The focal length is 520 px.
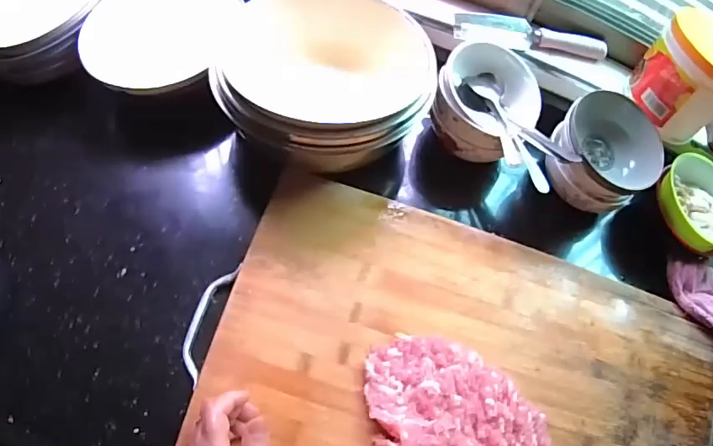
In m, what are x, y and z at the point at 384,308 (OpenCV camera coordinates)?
(0.026, 0.080, 0.479)

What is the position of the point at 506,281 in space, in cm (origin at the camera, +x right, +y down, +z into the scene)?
(15.2, 5.7, 50.3)

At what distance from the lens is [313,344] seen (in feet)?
1.497

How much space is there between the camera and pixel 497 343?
1.557ft

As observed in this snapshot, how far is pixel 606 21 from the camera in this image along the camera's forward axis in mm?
552

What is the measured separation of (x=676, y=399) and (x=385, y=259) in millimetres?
363

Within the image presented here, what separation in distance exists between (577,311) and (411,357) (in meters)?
0.191

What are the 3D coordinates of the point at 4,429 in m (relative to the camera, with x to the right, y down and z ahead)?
(-0.361, 0.199, 0.403)

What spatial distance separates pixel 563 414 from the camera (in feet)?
1.474

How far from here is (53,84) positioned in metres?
0.618

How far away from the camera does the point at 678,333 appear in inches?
19.75

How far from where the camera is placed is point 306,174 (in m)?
0.527

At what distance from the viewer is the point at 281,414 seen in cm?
42.5

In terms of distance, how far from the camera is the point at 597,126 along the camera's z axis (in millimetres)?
508
